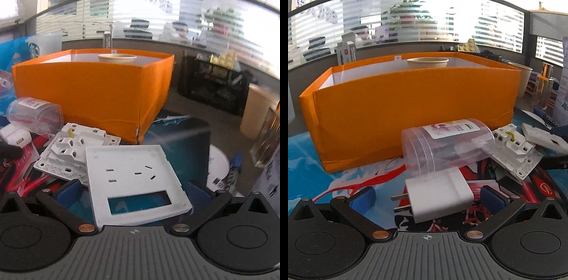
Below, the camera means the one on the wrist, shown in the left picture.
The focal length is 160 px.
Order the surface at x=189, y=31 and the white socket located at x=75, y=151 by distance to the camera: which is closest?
The white socket located at x=75, y=151.

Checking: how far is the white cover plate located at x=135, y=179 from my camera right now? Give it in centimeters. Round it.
Roughly 14 centimeters.

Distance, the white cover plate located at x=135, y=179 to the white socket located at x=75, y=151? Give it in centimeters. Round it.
Roughly 7 centimeters.

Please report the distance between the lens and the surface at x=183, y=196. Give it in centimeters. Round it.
Roughly 13 centimeters.

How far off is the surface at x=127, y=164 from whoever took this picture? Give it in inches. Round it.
Roughly 6 inches.

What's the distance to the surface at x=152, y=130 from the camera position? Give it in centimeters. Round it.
Roughly 24 centimeters.

